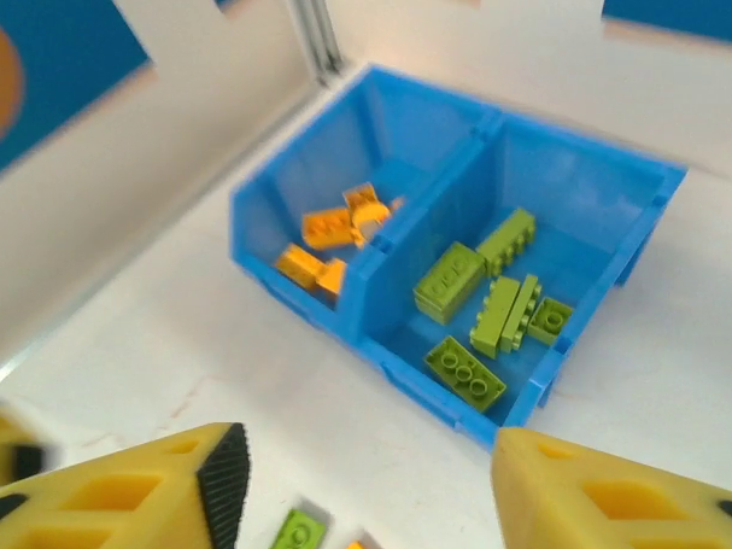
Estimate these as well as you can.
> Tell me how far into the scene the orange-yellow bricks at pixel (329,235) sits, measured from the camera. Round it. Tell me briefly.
About 0.48 m.
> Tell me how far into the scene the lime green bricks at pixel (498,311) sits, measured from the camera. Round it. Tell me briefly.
Close to 0.40 m.
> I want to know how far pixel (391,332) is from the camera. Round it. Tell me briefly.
Estimated at 0.43 m.
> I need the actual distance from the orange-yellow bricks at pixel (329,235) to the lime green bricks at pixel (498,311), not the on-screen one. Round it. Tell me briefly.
It comes to 0.18 m.
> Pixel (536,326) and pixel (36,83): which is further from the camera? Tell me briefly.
Pixel (36,83), I'd say.
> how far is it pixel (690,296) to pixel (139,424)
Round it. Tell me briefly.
~0.51 m
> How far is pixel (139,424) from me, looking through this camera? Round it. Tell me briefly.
About 0.45 m from the camera.
